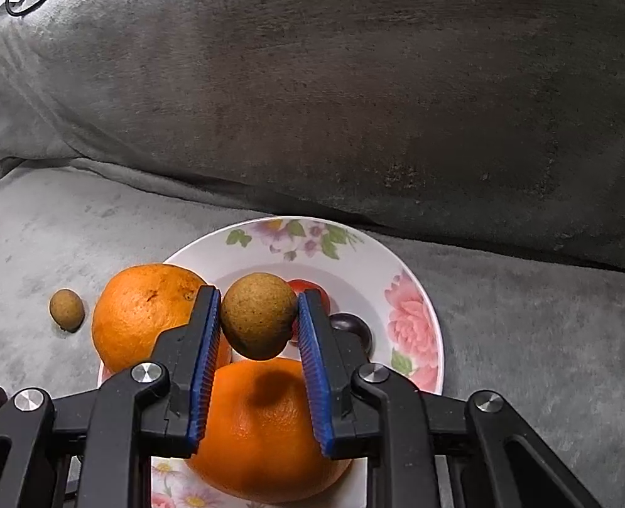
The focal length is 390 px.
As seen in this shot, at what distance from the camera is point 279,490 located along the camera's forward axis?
12.6cm

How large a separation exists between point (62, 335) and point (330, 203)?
21.8 centimetres

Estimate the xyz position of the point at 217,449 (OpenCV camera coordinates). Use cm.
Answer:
(-3.3, 7.5, 13.0)

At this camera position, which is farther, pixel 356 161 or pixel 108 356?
pixel 356 161

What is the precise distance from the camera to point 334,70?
0.546ft

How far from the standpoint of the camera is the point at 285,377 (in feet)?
0.465

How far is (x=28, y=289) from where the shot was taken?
0.902 feet

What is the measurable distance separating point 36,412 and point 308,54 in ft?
0.568

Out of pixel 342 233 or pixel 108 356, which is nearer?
pixel 108 356

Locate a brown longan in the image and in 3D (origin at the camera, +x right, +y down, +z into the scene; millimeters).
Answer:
(258, 315), at (-16, 18, 113)

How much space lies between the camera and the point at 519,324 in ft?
0.632

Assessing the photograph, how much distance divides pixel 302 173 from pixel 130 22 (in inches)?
5.55

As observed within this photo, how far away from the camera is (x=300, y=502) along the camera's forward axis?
0.473 feet

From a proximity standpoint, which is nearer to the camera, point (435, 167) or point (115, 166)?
point (435, 167)

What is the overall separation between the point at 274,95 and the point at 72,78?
0.592ft

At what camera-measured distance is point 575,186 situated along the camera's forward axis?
0.168 m

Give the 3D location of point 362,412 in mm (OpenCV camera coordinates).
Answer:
(11, 34, 78)

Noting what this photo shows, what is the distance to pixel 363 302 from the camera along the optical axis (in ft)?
0.673
